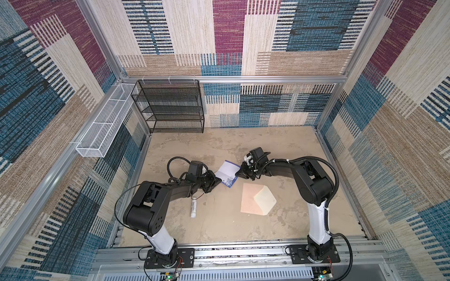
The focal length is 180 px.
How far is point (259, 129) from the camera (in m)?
1.23
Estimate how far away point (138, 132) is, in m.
1.15
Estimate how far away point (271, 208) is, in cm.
88.4
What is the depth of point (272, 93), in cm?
106.6
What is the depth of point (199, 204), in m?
0.89
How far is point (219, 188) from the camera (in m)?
0.95
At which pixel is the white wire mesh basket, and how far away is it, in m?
(116, 108), 0.849 m
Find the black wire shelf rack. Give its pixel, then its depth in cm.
(168, 105), 111.6 cm
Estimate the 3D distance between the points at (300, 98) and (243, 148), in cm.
46.7
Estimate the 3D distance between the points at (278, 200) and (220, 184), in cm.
30.7
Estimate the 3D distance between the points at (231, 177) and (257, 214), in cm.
23.8
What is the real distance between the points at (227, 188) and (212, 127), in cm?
49.0
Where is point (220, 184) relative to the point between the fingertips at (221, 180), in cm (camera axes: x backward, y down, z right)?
1.1, 2.1, -0.1
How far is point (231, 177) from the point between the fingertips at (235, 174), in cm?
2.6
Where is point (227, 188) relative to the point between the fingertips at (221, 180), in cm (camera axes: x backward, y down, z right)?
1.2, 3.9, 3.2
